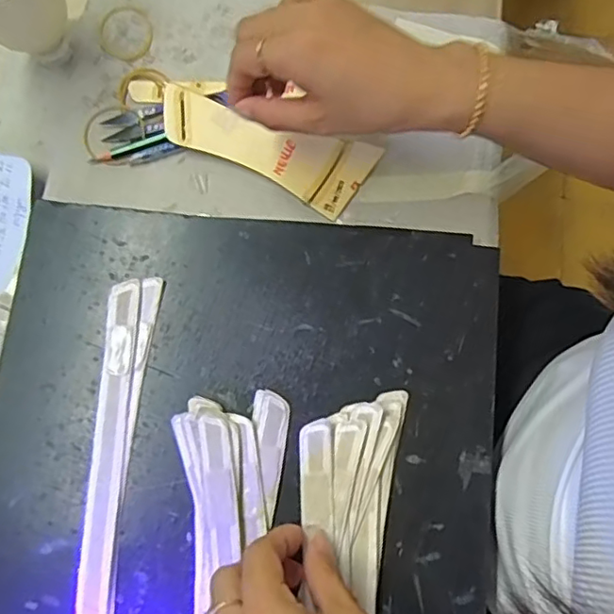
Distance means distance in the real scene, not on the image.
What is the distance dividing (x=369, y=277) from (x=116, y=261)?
0.160m

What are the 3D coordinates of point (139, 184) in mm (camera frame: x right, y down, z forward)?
(-123, -90, 425)

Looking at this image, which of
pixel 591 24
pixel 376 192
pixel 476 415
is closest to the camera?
pixel 476 415

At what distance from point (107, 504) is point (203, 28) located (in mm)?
354

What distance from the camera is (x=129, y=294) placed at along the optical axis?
35.6 cm

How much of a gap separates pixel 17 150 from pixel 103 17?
0.125 m

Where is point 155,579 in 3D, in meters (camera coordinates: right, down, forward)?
(-0.086, 0.155, 0.329)

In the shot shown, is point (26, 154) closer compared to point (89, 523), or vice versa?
point (89, 523)

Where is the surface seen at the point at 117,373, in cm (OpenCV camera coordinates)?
(-11.4, 4.0, 34.8)

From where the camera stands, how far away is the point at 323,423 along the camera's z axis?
332 mm

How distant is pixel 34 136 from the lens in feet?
1.422

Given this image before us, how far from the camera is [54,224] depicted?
1.225ft

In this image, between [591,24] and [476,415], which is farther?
[591,24]

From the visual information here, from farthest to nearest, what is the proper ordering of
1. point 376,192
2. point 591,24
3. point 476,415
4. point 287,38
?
point 591,24 > point 376,192 > point 476,415 > point 287,38

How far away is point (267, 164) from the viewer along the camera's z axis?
42.2 centimetres

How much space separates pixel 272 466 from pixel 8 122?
32.4 centimetres

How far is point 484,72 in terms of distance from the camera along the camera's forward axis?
31.9 centimetres

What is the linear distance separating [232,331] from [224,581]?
140 mm

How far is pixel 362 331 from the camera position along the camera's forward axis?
1.182 ft

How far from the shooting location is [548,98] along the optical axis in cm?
32.9

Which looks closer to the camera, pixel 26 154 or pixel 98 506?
pixel 98 506

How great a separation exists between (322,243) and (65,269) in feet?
0.534

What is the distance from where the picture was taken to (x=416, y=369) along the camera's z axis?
355 mm
